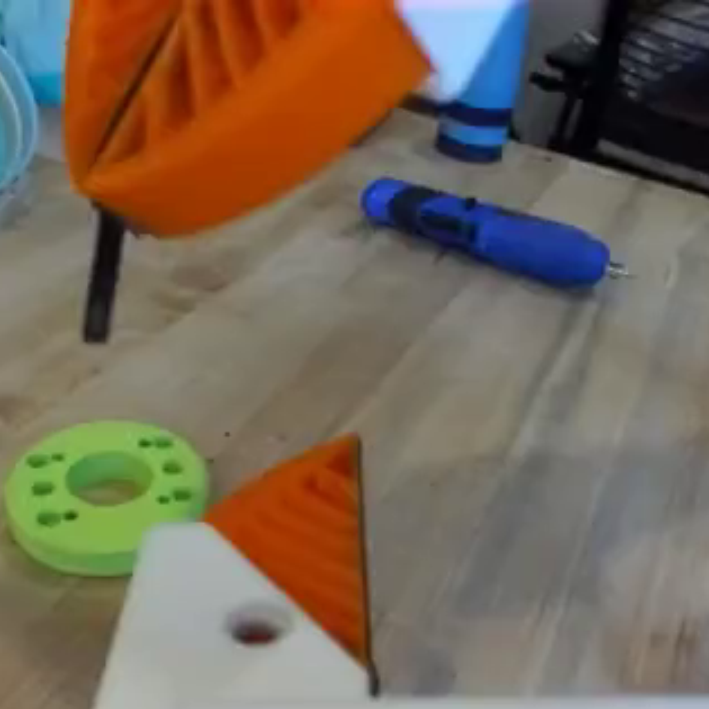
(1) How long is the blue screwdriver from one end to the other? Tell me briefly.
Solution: It comes to about 23.8 cm.
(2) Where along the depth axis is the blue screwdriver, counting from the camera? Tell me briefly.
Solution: Roughly 64.6 cm.
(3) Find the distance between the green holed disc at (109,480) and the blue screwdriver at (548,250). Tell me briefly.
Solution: Straight line: 39.6 cm.
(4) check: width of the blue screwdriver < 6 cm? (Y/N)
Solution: Y
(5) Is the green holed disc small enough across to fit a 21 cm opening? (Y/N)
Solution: Y
